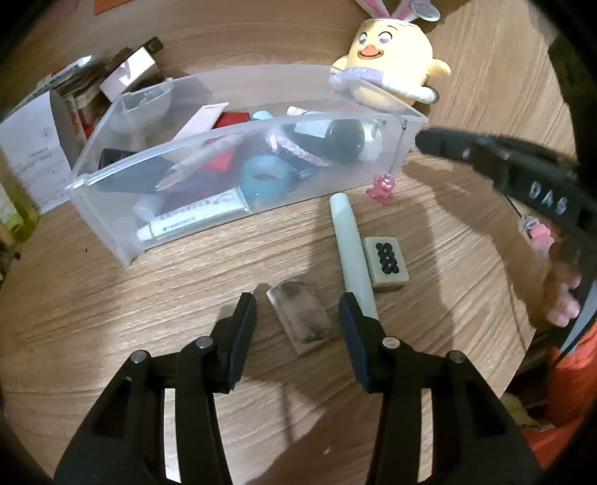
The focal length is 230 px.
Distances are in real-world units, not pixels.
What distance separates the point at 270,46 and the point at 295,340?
1.322ft

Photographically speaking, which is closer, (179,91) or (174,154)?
(174,154)

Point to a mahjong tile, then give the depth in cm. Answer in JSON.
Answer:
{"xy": [386, 265], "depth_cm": 13.5}

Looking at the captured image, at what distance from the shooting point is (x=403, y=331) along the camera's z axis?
12.7 centimetres

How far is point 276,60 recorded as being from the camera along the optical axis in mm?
295

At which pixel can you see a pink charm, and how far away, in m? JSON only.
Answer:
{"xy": [381, 187], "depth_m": 0.184}

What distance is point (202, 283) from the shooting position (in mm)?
134

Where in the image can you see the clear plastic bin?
(93,179)

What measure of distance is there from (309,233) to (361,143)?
0.076 m

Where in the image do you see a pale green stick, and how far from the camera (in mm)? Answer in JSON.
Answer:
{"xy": [351, 246], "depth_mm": 141}

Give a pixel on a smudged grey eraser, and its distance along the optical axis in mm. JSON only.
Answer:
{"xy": [299, 317], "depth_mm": 117}

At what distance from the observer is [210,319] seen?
12.1 cm

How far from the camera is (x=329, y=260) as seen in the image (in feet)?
0.500

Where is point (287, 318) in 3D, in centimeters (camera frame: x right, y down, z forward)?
(-0.6, 4.0, 11.7)

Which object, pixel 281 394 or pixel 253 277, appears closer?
pixel 281 394

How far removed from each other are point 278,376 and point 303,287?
5.3cm

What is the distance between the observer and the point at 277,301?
0.122m

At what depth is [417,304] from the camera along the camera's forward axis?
0.138 meters

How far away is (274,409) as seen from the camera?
0.315 ft

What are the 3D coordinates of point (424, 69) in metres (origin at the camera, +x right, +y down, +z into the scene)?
(0.189, -0.261, 0.232)

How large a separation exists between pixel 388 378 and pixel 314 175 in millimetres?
138

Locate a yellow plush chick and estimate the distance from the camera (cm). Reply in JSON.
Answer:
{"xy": [388, 56], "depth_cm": 23.2}

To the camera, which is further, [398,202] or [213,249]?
[398,202]
